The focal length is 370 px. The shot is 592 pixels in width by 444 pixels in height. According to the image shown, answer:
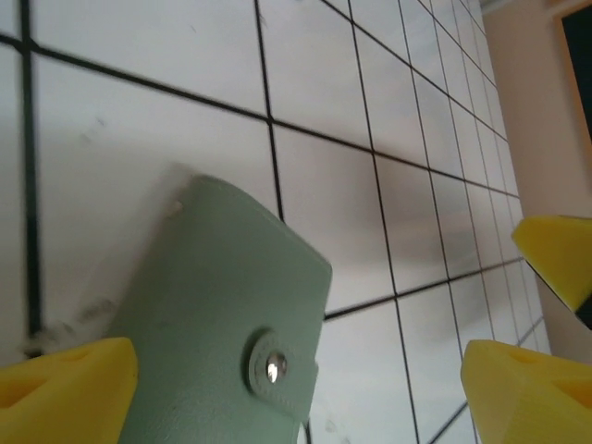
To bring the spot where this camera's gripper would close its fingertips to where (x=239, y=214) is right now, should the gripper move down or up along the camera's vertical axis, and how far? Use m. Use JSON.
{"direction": "up", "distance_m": 0.038}

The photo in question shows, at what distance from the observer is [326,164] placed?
0.21m

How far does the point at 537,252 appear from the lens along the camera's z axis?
213 mm

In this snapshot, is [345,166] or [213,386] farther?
[345,166]

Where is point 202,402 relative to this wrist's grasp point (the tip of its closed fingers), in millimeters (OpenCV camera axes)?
(-29, 20, 16)

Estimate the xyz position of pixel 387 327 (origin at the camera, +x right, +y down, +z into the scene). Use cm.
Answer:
(5.8, 6.4, 22.6)

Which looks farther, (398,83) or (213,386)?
(398,83)

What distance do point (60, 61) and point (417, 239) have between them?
0.815ft

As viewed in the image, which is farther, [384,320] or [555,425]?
[384,320]

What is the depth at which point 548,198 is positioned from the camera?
0.64 meters

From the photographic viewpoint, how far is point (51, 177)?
105mm

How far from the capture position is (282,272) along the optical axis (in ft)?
0.47

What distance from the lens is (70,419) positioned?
70mm

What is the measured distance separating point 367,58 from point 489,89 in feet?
1.40

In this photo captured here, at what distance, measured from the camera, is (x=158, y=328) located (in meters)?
0.11

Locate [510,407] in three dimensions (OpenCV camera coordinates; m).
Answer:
(0.045, 0.038, 0.075)

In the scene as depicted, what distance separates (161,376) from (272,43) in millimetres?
166

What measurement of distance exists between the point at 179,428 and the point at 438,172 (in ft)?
1.03

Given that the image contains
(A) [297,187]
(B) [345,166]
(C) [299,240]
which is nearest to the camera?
(C) [299,240]

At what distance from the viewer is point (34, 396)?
64 mm

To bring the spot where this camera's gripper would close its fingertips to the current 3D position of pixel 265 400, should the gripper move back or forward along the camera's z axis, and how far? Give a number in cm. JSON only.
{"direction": "forward", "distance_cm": 3.3}

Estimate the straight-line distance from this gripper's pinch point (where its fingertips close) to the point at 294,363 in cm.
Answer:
4.8

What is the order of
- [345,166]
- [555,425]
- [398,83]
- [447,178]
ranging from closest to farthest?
1. [555,425]
2. [345,166]
3. [398,83]
4. [447,178]

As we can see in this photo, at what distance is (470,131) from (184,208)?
43.6cm

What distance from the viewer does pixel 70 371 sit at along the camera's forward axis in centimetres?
7.3

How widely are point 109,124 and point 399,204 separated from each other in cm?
20.4

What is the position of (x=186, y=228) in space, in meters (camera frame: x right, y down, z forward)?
(-0.036, 0.002, 0.121)
